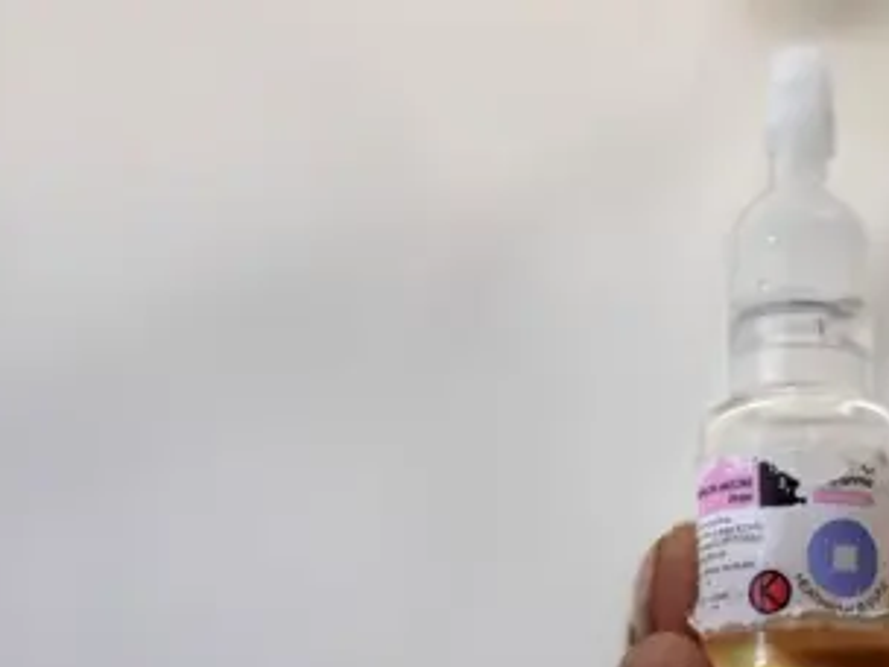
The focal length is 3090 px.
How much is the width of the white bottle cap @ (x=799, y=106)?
about 0.7 cm

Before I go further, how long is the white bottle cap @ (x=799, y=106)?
about 1.2 cm

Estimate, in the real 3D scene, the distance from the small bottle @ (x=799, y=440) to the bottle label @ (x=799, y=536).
about 1.2 cm

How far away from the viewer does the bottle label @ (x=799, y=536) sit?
about 30.1 cm

